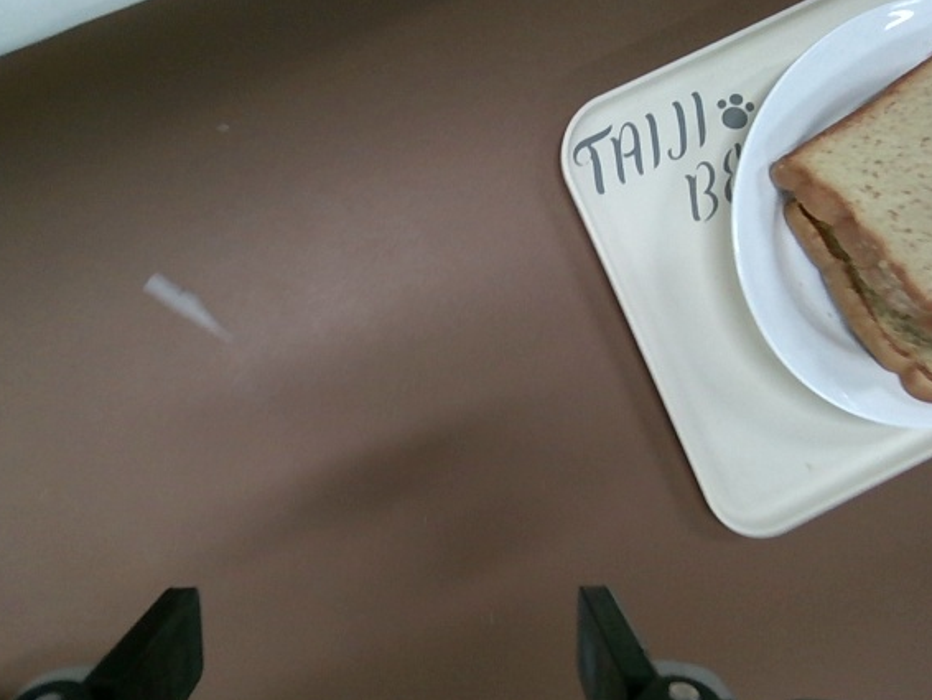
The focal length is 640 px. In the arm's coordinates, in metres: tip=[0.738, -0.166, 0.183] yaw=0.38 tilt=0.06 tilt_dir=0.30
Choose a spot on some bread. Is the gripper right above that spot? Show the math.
Bread: pixel (875, 175)
Where the gripper would land: (392, 441)
Offset right in the image ≈ 0.241 m
Offset up in the image ≈ 0.133 m
Image right, in the arm's axes = (cos(yaw), sin(yaw)) = (cos(0.38), sin(0.38)) = (0.929, 0.371)
Image up, in the arm's axes = (-sin(yaw), cos(yaw)) = (-0.371, 0.929)
Move = offset right * image right + offset up * image up = 0.241 * (0.929, 0.371) + 0.133 * (-0.371, 0.929) = (0.175, 0.213) m
Target = tip + move = (0.738, -0.166) + (0.175, 0.213) = (0.913, 0.047) m
Distance to move = sqrt(0.175^2 + 0.213^2) = 0.276 m
Lined up (within 0.02 m)? 0.276 >= 0.02, so no
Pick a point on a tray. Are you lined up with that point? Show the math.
Tray: pixel (776, 455)
Where the gripper would land: (392, 441)
Offset right in the image ≈ 0.220 m
Offset up in the image ≈ -0.016 m
Image right, in the arm's axes = (cos(yaw), sin(yaw)) = (cos(0.38), sin(0.38)) = (0.929, 0.371)
Image up, in the arm's axes = (-sin(yaw), cos(yaw)) = (-0.371, 0.929)
Move = offset right * image right + offset up * image up = 0.220 * (0.929, 0.371) + (-0.016) * (-0.371, 0.929) = (0.210, 0.067) m
Target = tip + move = (0.738, -0.166) + (0.210, 0.067) = (0.948, -0.099) m
Distance to move = sqrt(0.210^2 + 0.067^2) = 0.220 m
Lined up (within 0.02 m)? 0.220 >= 0.02, so no
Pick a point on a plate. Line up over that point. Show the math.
Plate: pixel (881, 43)
Where the gripper would land: (392, 441)
Offset right in the image ≈ 0.266 m
Offset up in the image ≈ 0.207 m
Image right, in the arm's axes = (cos(yaw), sin(yaw)) = (cos(0.38), sin(0.38)) = (0.929, 0.371)
Image up, in the arm's axes = (-sin(yaw), cos(yaw)) = (-0.371, 0.929)
Move = offset right * image right + offset up * image up = 0.266 * (0.929, 0.371) + 0.207 * (-0.371, 0.929) = (0.170, 0.291) m
Target = tip + move = (0.738, -0.166) + (0.170, 0.291) = (0.908, 0.125) m
Distance to move = sqrt(0.170^2 + 0.291^2) = 0.337 m
Already lined up (within 0.02 m)? 0.337 >= 0.02, so no
